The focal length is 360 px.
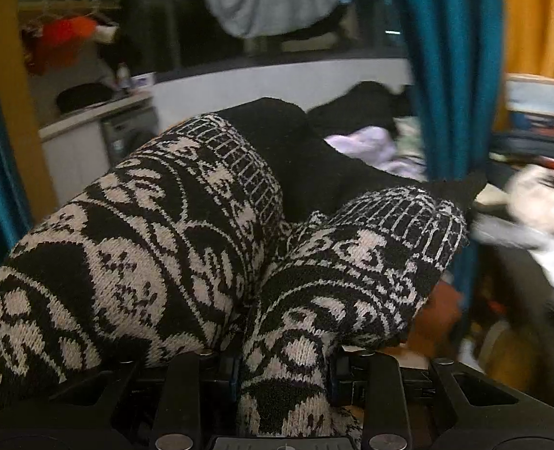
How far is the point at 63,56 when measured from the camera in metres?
1.88

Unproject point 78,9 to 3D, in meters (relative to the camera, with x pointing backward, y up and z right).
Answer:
(-1.860, 1.479, -1.330)

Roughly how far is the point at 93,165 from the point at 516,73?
2255 millimetres

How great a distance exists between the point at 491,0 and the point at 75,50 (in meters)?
2.33

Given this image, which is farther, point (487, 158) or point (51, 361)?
point (487, 158)

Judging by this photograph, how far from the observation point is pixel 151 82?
2587mm

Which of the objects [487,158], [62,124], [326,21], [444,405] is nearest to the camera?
[444,405]

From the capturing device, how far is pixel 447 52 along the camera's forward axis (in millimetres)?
698

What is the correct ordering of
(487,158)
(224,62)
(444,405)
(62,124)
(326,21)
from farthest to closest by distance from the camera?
(224,62) > (326,21) > (62,124) > (487,158) > (444,405)

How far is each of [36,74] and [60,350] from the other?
96.90 inches

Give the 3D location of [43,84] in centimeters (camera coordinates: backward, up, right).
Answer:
(-189.0, 94.4, -152.1)

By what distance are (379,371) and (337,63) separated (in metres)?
2.55

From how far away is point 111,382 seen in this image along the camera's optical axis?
7.2 centimetres

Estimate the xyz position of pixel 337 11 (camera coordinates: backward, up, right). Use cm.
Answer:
(-206.8, 140.7, 39.1)

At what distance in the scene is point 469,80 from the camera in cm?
70.5

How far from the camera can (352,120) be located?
3.227 ft

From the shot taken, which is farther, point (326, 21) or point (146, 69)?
point (146, 69)

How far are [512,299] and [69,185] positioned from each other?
219.6 centimetres

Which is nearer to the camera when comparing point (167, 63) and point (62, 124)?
point (62, 124)

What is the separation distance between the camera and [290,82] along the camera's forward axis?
8.008ft

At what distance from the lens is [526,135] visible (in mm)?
709

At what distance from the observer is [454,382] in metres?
0.07

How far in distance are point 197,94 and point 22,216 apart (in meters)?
1.64
